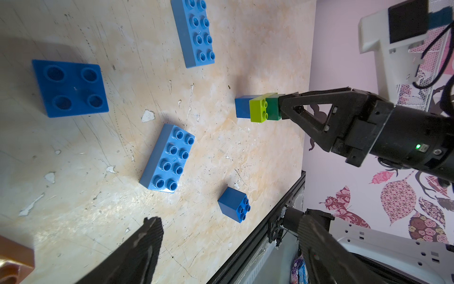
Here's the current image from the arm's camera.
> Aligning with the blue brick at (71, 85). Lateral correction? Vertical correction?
Left 0.100m, then up 0.070m
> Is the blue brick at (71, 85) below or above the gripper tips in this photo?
Above
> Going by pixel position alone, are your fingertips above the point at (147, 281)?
Yes
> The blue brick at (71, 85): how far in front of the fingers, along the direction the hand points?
Approximately 0.041m
